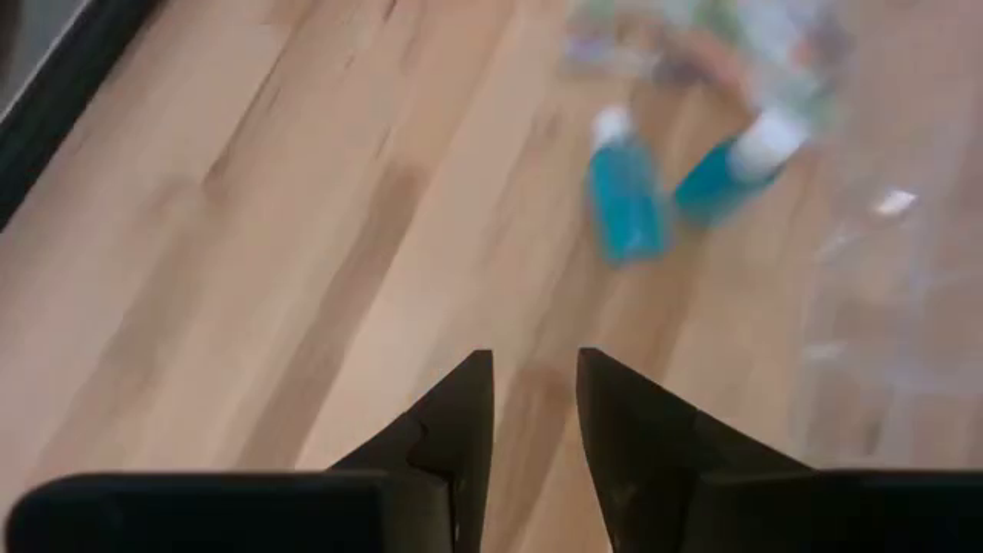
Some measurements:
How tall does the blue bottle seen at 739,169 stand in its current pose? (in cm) 8.9
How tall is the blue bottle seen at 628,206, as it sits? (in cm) 2.0
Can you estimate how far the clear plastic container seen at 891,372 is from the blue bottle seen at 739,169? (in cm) 16.5
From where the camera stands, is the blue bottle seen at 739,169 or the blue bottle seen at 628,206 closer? blue bottle seen at 739,169
